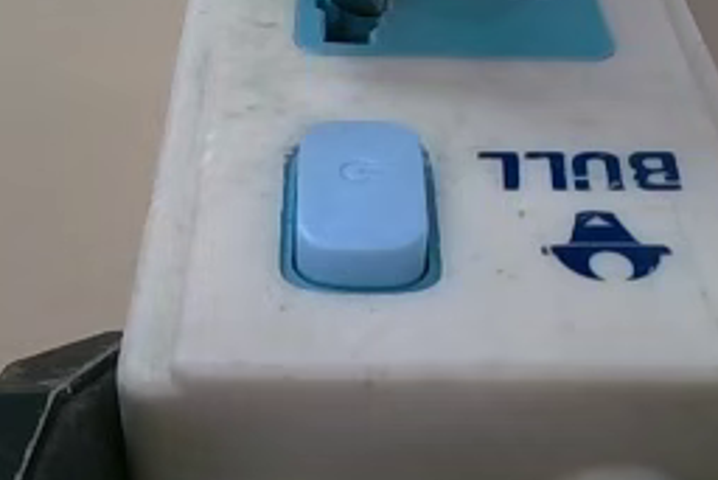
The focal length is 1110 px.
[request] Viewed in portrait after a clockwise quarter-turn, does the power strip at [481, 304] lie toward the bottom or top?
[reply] bottom
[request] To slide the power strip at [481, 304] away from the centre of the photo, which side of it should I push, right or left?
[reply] left
